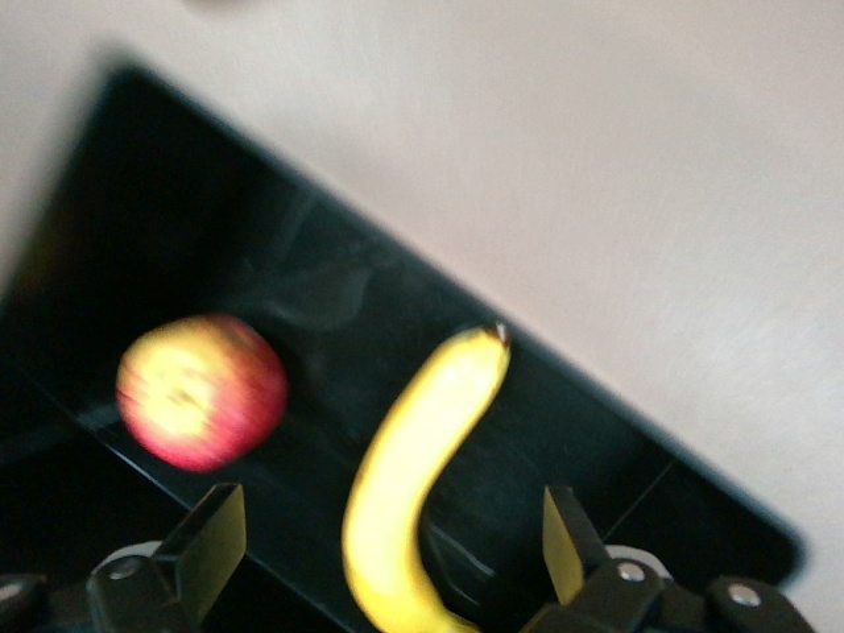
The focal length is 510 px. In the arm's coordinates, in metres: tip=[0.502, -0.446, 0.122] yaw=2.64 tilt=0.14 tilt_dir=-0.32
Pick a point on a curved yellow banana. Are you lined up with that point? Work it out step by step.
Curved yellow banana: at (418, 460)
Spot straight below the gripper: (430, 429)
Gap right in the picture ≈ -0.007 m
Gap up in the picture ≈ -0.017 m
Picture right, in the arm's axes = (cos(yaw), sin(yaw)) = (cos(2.64), sin(2.64)) = (-0.877, 0.481)
Picture up, in the arm's axes = (-sin(yaw), cos(yaw)) = (-0.481, -0.877)
Move = gap right * picture right + gap up * picture up = -0.007 * (-0.877, 0.481) + (-0.017) * (-0.481, -0.877) = (0.014, 0.012) m
New position = tip + move = (0.502, -0.446) + (0.014, 0.012) = (0.516, -0.434) m
Length of the move = sqrt(0.014^2 + 0.012^2) = 0.018 m
Lined up (within 0.02 m)? 0.018 < 0.02, so yes
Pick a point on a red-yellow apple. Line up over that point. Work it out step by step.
Red-yellow apple: at (202, 392)
Spot straight below the gripper: (430, 429)
Gap right in the picture ≈ -0.105 m
Gap up in the picture ≈ 0.022 m
Picture right, in the arm's axes = (cos(yaw), sin(yaw)) = (cos(2.64), sin(2.64)) = (-0.877, 0.481)
Picture up, in the arm's axes = (-sin(yaw), cos(yaw)) = (-0.481, -0.877)
Move = gap right * picture right + gap up * picture up = -0.105 * (-0.877, 0.481) + 0.022 * (-0.481, -0.877) = (0.082, -0.070) m
New position = tip + move = (0.502, -0.446) + (0.082, -0.070) = (0.584, -0.516) m
Length of the move = sqrt(0.082^2 + (-0.070)^2) = 0.108 m
Lined up before the move (within 0.02 m)? 0.108 >= 0.02, so no
